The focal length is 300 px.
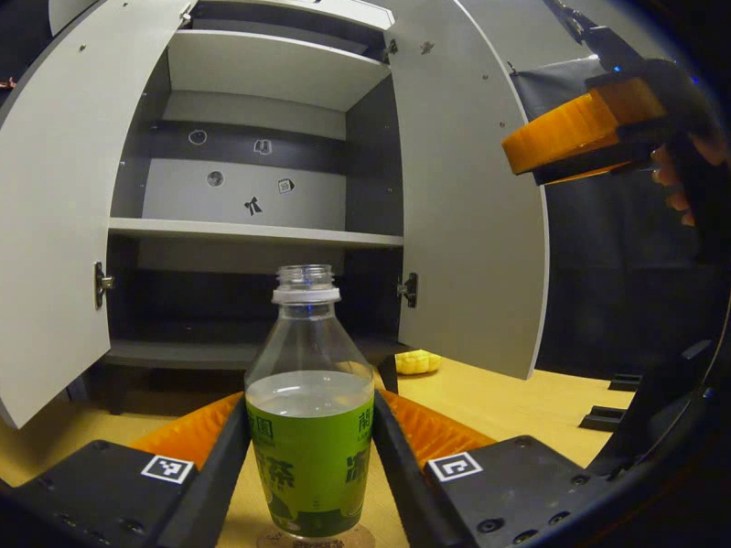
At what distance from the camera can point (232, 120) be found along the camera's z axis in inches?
22.50

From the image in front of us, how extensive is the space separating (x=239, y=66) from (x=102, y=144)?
44.2 centimetres

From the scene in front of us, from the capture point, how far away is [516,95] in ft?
0.93

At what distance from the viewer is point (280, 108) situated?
629mm

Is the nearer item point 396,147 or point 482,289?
point 482,289

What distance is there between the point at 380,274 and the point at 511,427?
1.389 ft

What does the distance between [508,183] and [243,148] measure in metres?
0.58

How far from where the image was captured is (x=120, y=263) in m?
0.36

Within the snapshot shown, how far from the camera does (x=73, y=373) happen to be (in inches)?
6.54

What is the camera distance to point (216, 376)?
1.768 ft

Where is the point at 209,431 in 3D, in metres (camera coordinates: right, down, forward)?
(-0.060, 0.077, 0.093)

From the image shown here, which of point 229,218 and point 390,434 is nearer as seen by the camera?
point 390,434

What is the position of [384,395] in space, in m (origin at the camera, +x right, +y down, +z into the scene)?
(0.012, 0.071, 0.139)

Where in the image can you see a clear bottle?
(310, 435)

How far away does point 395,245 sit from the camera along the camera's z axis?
1.659ft

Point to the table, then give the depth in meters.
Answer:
[530, 408], 0.462 meters

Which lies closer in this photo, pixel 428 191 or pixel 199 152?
pixel 428 191

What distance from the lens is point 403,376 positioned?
639 mm

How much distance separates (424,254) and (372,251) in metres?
0.16
